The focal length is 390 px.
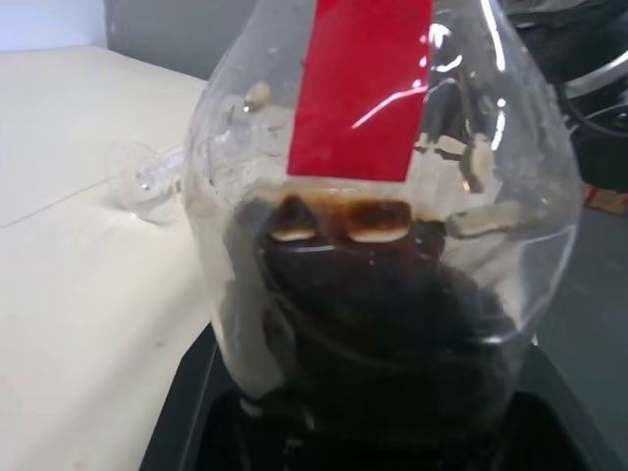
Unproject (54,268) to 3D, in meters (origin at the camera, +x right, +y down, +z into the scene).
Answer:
(-0.170, 0.020, 0.249)

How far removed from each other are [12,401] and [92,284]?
0.270 ft

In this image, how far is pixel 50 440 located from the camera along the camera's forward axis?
169 mm

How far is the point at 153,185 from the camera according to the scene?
0.344 metres

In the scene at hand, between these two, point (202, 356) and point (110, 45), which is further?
point (110, 45)

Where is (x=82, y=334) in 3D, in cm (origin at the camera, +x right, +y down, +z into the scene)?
(-13.0, 5.4, 21.4)

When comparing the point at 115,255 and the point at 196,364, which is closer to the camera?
the point at 196,364

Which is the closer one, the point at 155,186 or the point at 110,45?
the point at 155,186

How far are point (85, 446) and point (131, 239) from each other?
153 millimetres

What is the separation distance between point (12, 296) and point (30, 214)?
0.091 metres

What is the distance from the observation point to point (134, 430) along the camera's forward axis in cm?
18.0

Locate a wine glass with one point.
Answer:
[147,181]

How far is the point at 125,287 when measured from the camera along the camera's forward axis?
0.816ft

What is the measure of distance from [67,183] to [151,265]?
0.427 feet

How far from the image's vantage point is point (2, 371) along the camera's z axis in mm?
188

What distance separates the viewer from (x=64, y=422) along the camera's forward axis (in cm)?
17.6

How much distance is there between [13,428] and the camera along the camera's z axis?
0.170 meters

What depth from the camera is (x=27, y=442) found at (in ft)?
0.546
